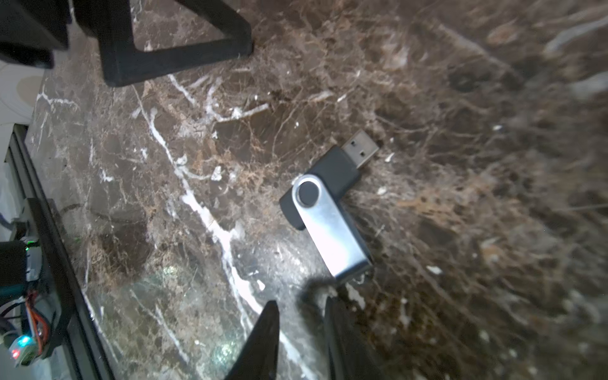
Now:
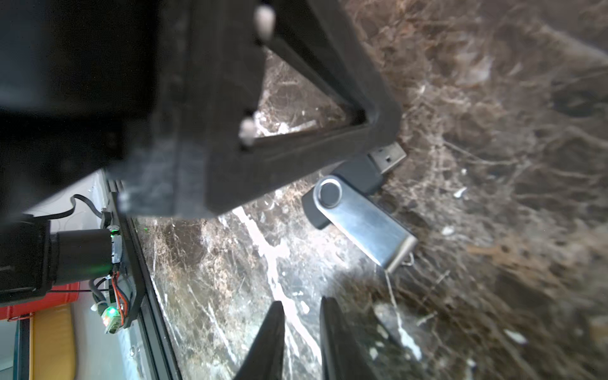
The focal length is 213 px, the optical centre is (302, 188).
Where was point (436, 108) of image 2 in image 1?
[369, 88]
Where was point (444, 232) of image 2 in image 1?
[378, 192]
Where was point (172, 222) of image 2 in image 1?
[111, 223]
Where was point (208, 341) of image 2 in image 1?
[156, 347]
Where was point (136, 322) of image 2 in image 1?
[60, 349]
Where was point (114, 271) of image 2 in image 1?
[29, 291]
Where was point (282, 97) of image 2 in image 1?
[235, 83]
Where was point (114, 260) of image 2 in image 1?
[30, 278]
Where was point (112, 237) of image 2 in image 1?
[27, 249]
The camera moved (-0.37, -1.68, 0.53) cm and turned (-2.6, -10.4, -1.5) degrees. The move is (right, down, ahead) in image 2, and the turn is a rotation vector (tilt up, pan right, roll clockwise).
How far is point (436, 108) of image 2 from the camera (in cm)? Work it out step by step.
Same point in image 1: (369, 88)
Lens distortion: small, but non-square pixels can throw off triangulation
Estimated depth ~ 8.5 cm
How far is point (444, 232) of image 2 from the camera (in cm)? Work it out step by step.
Same point in image 1: (378, 192)
Lens distortion: small
Without the rotation = (378, 192) rotated by (2.6, 10.4, 1.5) degrees = (425, 185)
Parallax in y = 185 - 232 = -47 px
Pixels from centre = 185 - 188 = -3 px
Depth = (focal length * move down - pixels from centre * move ahead) / parallax = (213 * (-1.68) - (-3) * 0.53) / (-47) = (-357.84 - (-1.59)) / (-47) = -356.25 / (-47) = 7.6 cm
